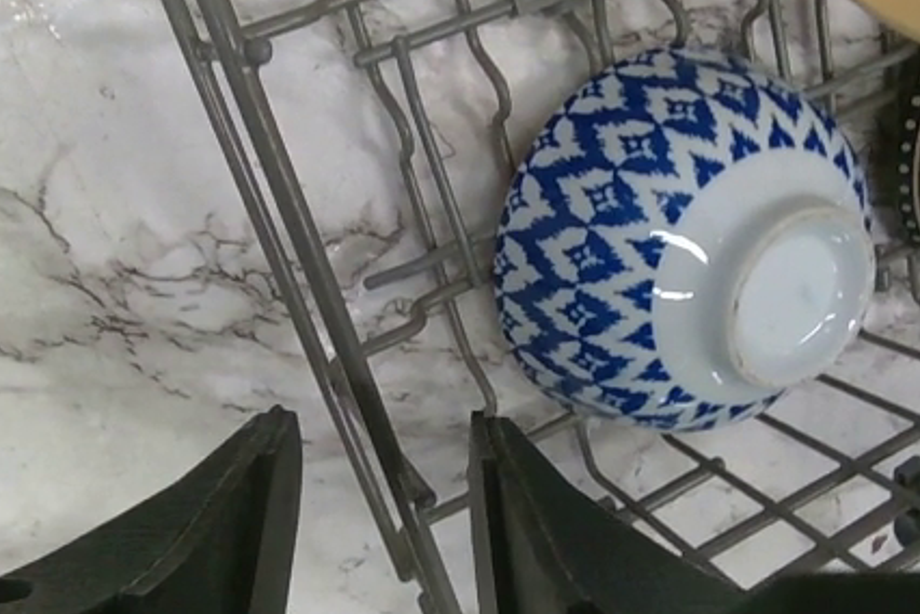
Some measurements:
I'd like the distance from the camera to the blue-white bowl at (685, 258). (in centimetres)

Approx. 20.6 centimetres

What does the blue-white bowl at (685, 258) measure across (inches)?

Approx. 3.9 inches

